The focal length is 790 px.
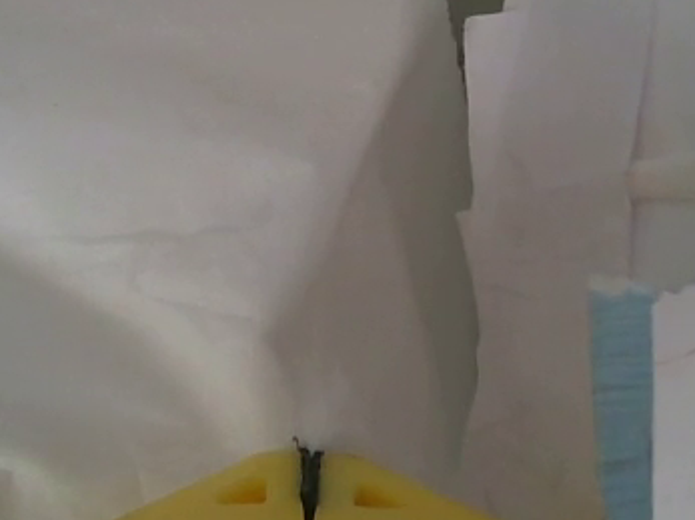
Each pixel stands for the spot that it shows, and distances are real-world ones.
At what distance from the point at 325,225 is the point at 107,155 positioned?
3.3cm

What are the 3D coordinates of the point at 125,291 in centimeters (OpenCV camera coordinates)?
(-2.8, 0.4, 9.9)

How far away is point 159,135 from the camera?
0.109 m

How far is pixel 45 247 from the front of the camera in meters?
0.104

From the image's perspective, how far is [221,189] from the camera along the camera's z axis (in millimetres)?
104

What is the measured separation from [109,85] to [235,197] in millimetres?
30

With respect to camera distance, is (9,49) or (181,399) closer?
(181,399)

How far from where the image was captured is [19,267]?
105 millimetres

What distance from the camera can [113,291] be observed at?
0.100 m

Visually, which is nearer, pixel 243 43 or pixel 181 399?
pixel 181 399

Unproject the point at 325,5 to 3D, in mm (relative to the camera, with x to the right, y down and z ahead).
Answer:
(-4, -41, 124)

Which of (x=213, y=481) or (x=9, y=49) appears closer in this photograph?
(x=213, y=481)

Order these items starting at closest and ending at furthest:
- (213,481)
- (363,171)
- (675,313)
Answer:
1. (213,481)
2. (363,171)
3. (675,313)

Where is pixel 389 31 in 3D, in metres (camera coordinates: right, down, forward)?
(0.006, -0.035, 0.119)

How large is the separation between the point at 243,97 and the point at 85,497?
5.8 cm

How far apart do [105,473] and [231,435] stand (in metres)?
0.018

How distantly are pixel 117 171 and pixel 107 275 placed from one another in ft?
0.051

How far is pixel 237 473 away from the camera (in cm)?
8.5

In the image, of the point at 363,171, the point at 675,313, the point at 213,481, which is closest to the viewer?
the point at 213,481

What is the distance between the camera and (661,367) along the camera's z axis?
323 mm

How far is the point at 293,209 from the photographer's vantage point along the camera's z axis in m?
0.102

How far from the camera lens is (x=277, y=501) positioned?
0.080 meters
